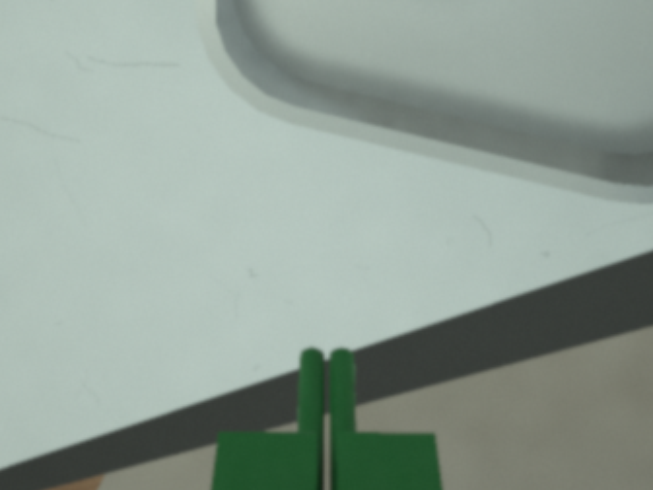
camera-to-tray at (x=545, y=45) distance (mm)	291
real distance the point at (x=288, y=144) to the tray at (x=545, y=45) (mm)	98
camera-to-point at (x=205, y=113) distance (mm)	323
